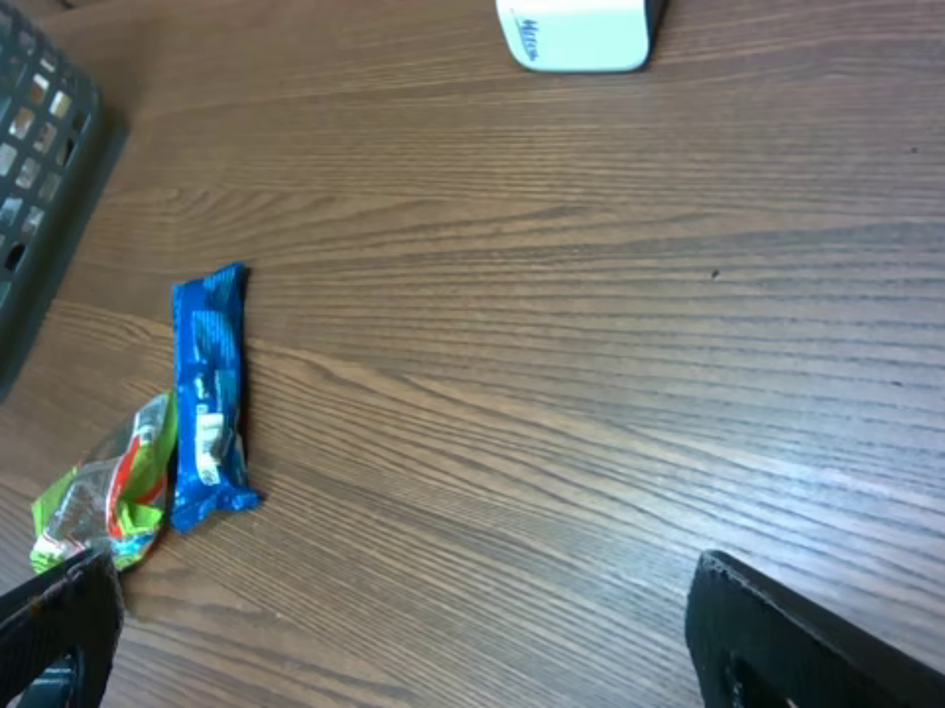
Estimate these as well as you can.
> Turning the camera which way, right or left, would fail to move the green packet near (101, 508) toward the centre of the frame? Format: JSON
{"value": "right"}
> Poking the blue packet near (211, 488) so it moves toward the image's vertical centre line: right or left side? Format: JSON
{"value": "left"}
